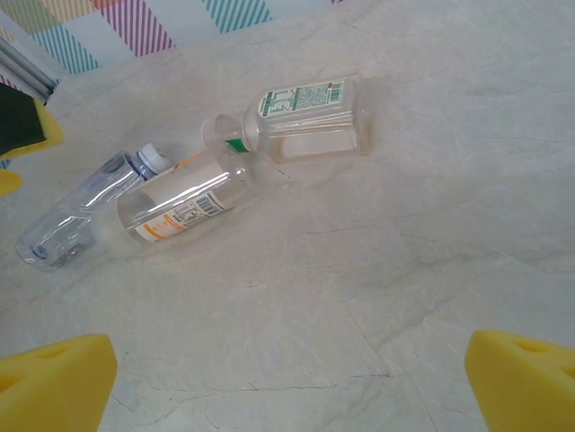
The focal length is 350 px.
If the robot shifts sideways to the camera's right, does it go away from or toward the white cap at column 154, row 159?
Away from
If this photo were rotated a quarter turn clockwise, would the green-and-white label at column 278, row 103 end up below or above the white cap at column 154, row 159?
Below
